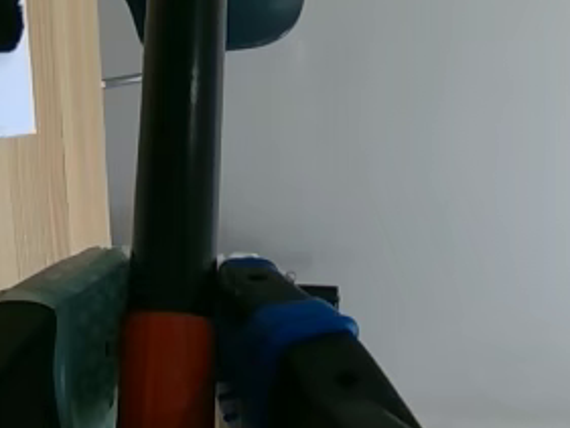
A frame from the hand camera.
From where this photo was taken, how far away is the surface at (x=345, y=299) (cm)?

Looks like 206.8 cm.

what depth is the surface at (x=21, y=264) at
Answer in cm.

Depth: 52.6 cm.

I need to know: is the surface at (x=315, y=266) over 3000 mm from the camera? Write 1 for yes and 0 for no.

0

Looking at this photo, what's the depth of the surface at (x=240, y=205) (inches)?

Estimated at 72.6 in.

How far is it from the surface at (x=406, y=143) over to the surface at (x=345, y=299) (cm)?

Close to 57.5 cm.

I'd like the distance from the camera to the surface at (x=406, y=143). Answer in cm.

Maybe 163.1 cm.

